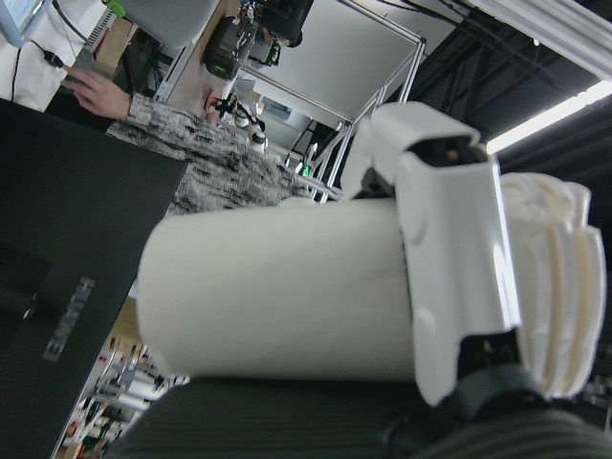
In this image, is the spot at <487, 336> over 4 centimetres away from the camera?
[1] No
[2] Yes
[2] Yes
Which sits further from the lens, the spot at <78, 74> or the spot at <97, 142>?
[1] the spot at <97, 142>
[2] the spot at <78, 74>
[2] the spot at <78, 74>
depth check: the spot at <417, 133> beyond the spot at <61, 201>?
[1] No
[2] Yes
[1] No
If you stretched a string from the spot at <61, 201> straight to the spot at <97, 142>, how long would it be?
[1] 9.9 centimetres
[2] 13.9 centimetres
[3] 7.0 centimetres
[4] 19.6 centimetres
[1] 9.9 centimetres
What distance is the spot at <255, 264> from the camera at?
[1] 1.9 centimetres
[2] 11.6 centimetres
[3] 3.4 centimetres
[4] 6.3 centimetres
[2] 11.6 centimetres
